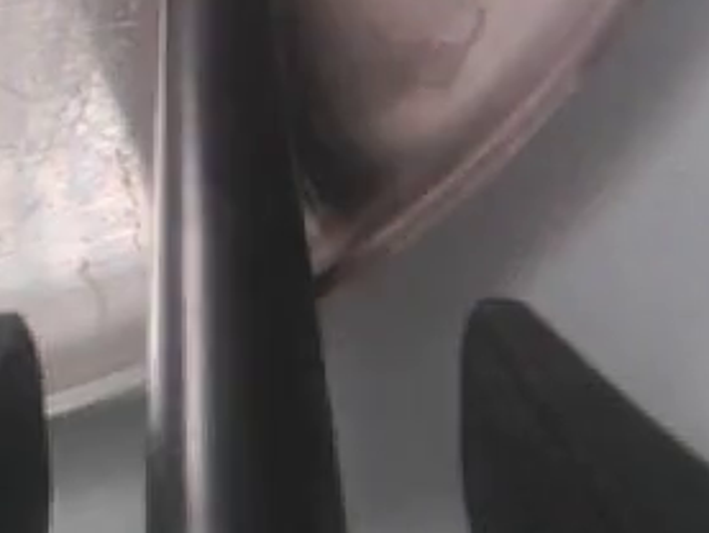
If I'm looking through this camera, how far away is the spot at (x=67, y=208)? A rough figure will do.
About 20 cm.
How far from the camera would you say the spot at (x=528, y=134) is? A rough figure will do.
About 19 cm.
Depth to the spot at (x=323, y=24), please. A rough figure will do.
About 20 cm.
So how far is the spot at (x=78, y=196) from the spot at (x=103, y=6)? A rough figure will do.
About 4 cm.
What is the direct line distance between the spot at (x=67, y=208) and the spot at (x=520, y=19)? A rough figure will do.
About 8 cm.
How far away from the viewer does the spot at (x=103, y=6) sit? A rough figure will do.
About 22 cm.
How far off is the spot at (x=124, y=252) from the spot at (x=528, y=134)? A rough figure will do.
About 6 cm.
What's the z-distance of the spot at (x=520, y=19) from the camera? A rough figure will do.
About 20 cm.
